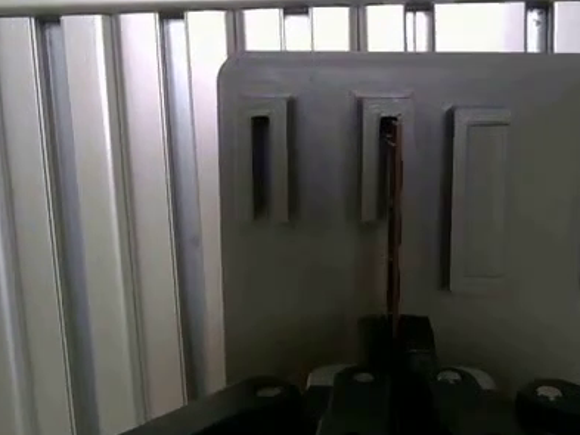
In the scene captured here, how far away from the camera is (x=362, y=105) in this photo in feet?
0.552

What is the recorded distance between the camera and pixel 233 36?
0.187 m

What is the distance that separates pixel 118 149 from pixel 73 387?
85 millimetres

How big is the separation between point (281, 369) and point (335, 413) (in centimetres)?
9.8

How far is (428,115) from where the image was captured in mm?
177

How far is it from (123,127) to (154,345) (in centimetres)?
7.5

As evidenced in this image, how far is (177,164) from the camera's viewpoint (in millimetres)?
197

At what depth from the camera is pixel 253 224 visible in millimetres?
189

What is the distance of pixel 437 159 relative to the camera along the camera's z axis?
179 mm

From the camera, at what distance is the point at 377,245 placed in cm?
18.7

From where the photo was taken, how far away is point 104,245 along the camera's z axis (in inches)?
8.02

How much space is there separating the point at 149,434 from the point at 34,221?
12.6cm

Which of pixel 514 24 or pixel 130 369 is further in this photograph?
pixel 130 369

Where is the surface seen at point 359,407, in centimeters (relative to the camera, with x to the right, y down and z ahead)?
(1.3, 3.4, 10.5)

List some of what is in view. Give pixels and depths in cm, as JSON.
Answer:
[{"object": "grey holder tray", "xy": [521, 320], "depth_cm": 19.0}]

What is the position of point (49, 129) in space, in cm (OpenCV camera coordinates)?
(-7.9, -3.0, 19.9)

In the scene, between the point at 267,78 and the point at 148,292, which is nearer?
the point at 267,78
